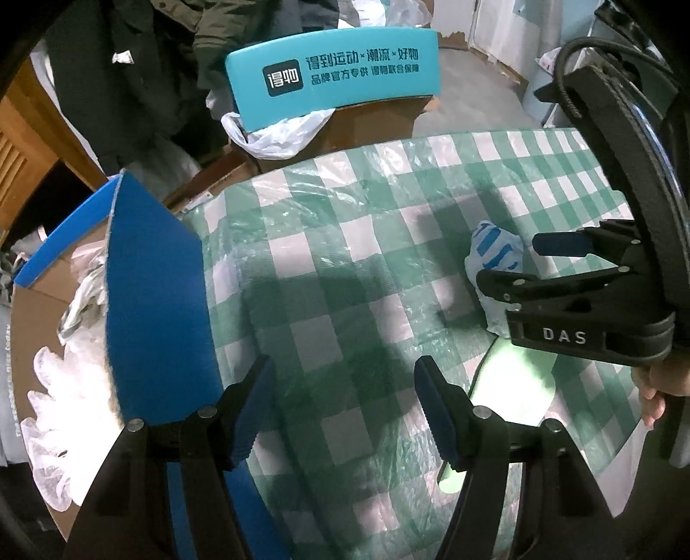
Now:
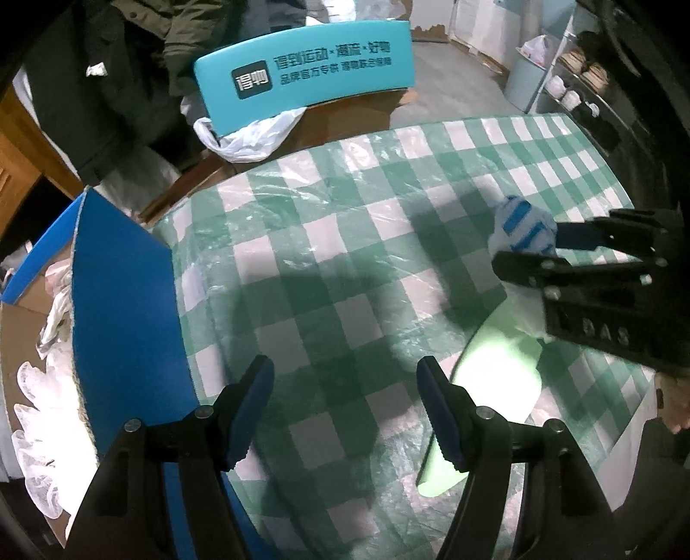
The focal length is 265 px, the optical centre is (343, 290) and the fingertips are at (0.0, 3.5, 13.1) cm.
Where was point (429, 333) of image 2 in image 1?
[456, 335]
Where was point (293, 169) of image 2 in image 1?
[330, 170]
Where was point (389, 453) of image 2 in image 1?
[414, 449]
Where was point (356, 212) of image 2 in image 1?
[390, 215]
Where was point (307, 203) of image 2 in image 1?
[343, 203]
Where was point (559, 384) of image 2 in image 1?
[570, 390]
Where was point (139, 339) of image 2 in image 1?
[171, 328]
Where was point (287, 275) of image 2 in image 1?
[323, 272]
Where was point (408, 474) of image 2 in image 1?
[431, 471]
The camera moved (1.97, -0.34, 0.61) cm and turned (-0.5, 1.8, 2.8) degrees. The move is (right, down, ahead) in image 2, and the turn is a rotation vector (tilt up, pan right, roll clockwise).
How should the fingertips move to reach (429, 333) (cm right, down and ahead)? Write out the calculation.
Match in image 1: (456, 335)
Lens distortion: too large to triangulate
Depth by eye ≈ 19.0 cm
Right of the camera ≈ 6.5 cm
Down from the camera ≈ 3.3 cm
Offset = (right, down, depth) - fingertips = (6.5, 3.3, 19.0) - (0.0, 3.5, 13.1) = (6.5, -0.2, 5.9) cm
Is that point where the fingertips would close? no
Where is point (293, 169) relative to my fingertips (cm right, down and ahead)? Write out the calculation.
Match in image 1: (330, 170)
Lens distortion: too large to triangulate
Depth by eye ≈ 21.4 cm
Right of the camera ≈ -4.4 cm
Down from the camera ≈ -10.6 cm
Offset = (right, down, depth) - fingertips = (-4.4, -10.6, 21.4) - (0.0, 3.5, 13.1) = (-4.4, -14.1, 8.3) cm
Is that point where the fingertips would close? no
